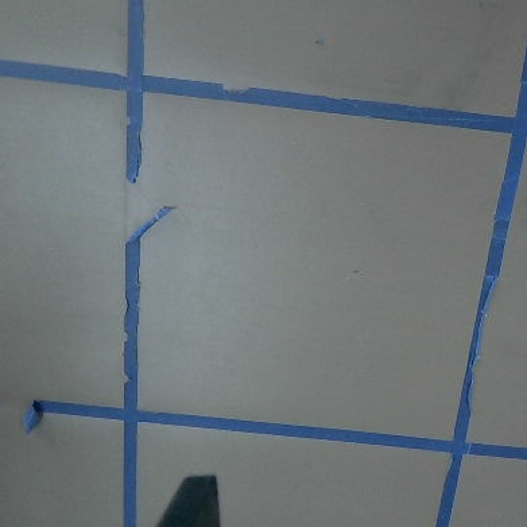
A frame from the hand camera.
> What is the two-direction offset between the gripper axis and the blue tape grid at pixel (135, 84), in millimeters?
152 mm left, 142 mm up
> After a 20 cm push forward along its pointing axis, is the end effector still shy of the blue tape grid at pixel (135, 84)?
yes
